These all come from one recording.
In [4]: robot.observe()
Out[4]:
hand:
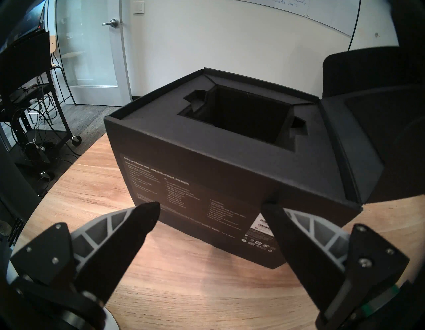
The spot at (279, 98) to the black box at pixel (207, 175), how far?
Roughly 19.0 cm

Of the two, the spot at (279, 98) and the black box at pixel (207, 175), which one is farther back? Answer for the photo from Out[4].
The spot at (279, 98)

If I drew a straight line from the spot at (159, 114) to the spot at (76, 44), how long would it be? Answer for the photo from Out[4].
Roughly 245.4 cm

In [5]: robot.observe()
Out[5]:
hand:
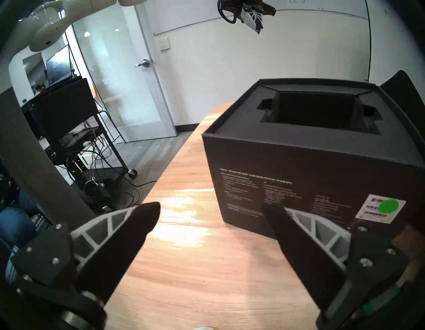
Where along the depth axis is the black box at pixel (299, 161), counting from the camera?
Roughly 12.1 cm

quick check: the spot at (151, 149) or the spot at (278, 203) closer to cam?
The spot at (278, 203)

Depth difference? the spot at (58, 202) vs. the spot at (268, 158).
Roughly 20.3 cm

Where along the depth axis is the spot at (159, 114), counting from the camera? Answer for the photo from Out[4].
Roughly 15.5 cm

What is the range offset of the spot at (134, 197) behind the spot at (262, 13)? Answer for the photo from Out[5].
Roughly 107.8 cm

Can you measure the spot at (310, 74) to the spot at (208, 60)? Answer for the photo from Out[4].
Roughly 113.0 cm

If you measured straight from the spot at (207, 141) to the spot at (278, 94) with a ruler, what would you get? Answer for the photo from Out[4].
Roughly 18.1 cm

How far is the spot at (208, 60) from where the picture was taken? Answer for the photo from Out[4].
Roughly 165.1 cm

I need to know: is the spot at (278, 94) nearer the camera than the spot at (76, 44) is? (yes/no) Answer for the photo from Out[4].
Yes

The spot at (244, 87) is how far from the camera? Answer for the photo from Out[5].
Roughly 178.7 cm

